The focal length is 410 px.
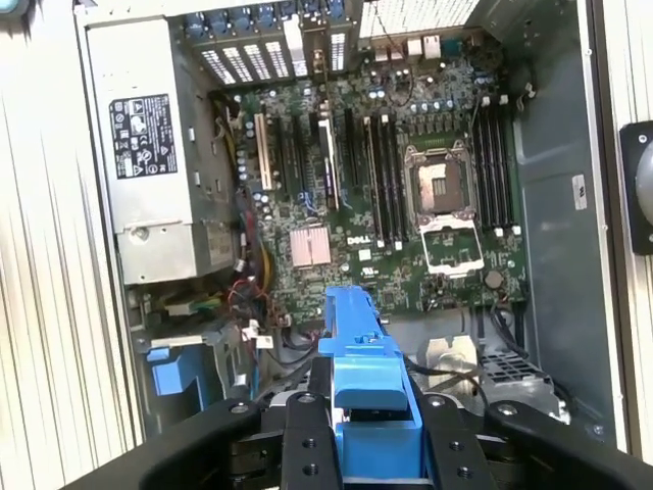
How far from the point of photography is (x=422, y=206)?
1.554ft

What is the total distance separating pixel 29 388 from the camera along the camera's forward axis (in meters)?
0.530

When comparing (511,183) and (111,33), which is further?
(511,183)

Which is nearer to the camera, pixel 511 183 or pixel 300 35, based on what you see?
pixel 300 35

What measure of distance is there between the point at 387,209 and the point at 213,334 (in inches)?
9.43

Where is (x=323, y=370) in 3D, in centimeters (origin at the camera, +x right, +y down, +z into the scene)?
(-0.1, 4.0, 13.7)

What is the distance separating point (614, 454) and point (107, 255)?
35.0cm

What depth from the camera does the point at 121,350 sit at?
13.35 inches

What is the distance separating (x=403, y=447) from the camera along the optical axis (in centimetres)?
10.2

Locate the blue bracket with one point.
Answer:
(362, 373)

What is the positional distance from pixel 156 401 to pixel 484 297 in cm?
37.2

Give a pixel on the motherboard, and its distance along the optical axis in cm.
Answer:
(388, 195), 47.6 cm

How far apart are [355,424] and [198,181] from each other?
30.3 centimetres

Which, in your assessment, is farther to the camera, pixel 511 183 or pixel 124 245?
pixel 511 183

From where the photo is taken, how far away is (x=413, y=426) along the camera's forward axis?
103 mm

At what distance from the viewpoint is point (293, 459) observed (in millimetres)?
86

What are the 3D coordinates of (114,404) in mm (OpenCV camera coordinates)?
(-277, 202, 524)

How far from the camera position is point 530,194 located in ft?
1.487

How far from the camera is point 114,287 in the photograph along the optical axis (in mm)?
337
